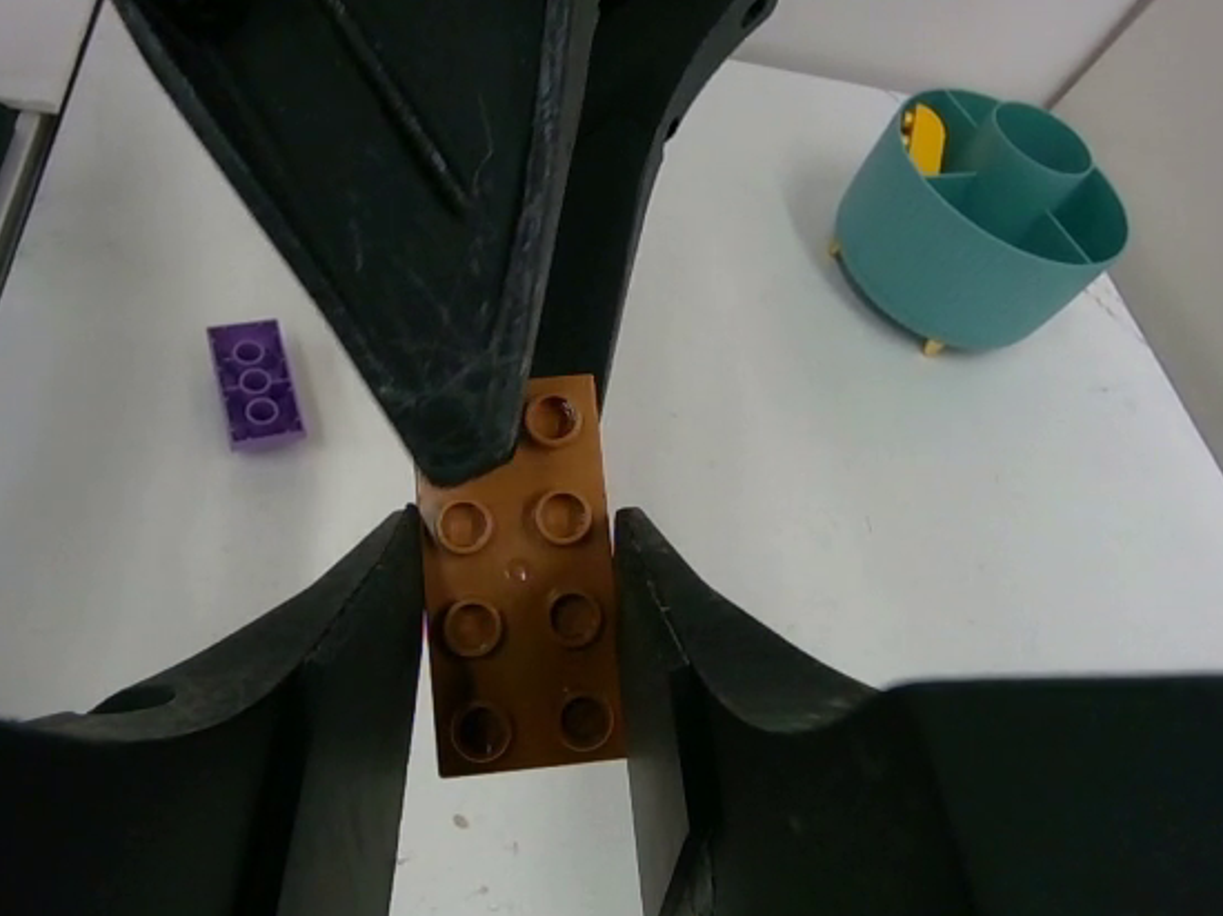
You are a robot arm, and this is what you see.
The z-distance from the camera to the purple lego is 0.39 metres.
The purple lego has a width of 0.03 metres.
